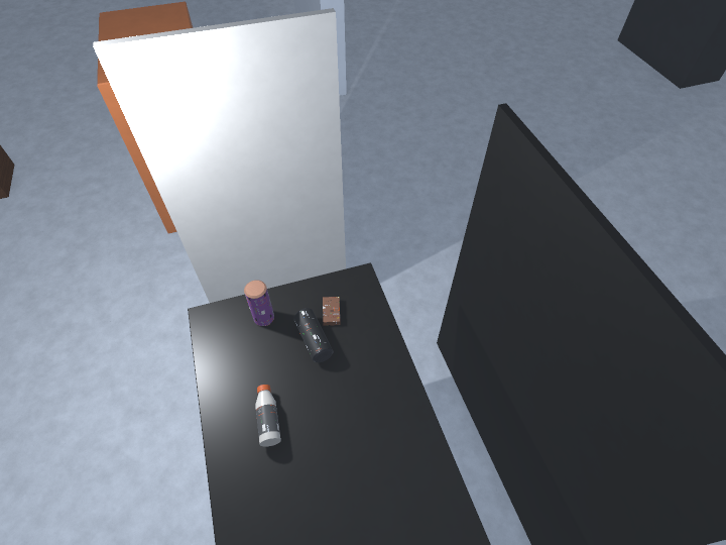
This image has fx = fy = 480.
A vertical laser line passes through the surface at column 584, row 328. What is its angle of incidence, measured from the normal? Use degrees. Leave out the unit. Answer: 90
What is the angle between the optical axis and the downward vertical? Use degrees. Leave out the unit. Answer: 37
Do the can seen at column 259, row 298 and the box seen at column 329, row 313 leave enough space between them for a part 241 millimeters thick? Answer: no
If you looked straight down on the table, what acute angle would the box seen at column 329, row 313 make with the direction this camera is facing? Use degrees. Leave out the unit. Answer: 3
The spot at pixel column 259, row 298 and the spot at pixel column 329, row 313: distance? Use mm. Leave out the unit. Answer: 192
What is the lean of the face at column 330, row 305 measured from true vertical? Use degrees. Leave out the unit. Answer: 90
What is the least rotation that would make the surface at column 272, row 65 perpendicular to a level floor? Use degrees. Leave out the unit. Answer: 0
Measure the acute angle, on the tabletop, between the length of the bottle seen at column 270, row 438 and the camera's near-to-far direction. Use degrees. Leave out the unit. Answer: 14
